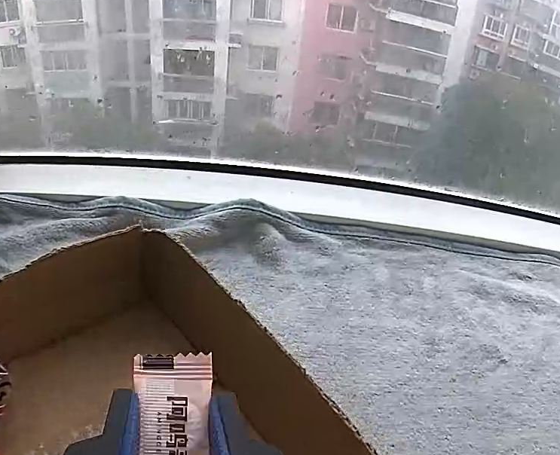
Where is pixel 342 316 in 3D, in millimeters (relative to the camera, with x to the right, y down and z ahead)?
(46, 61, 327)

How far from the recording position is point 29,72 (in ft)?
1.095

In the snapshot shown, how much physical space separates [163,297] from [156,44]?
0.642ft

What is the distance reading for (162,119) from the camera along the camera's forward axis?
1.226ft

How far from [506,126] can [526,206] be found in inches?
3.91

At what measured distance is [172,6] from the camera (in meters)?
0.316

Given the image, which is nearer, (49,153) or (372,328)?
(372,328)

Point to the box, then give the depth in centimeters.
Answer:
(240, 308), 23.5 centimeters

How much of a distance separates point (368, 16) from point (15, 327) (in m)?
0.329

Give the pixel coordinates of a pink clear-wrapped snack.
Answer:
(172, 437)

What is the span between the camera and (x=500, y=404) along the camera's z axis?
0.287 metres

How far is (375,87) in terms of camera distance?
1.197 feet

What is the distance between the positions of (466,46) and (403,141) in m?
0.103

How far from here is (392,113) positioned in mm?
381

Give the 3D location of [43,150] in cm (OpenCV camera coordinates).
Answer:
(-21.0, -7.6, 38.0)

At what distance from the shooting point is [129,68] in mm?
344

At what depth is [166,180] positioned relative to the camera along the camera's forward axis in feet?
1.270

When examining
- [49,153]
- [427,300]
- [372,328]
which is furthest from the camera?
[49,153]

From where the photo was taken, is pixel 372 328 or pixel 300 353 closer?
pixel 300 353
